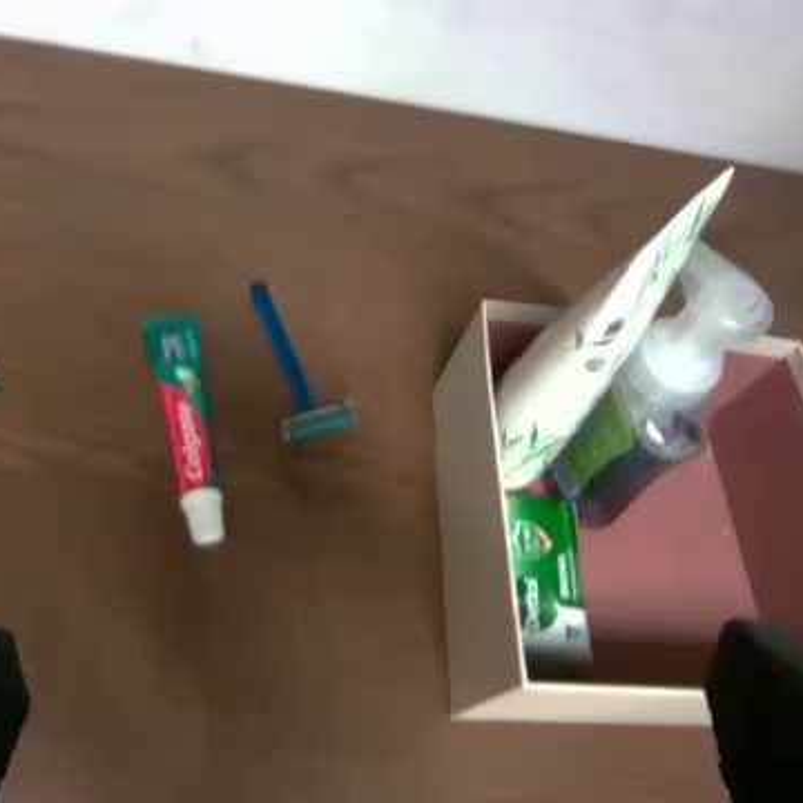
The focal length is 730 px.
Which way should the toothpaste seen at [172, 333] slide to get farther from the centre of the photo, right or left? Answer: left
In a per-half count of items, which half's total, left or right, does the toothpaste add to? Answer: left
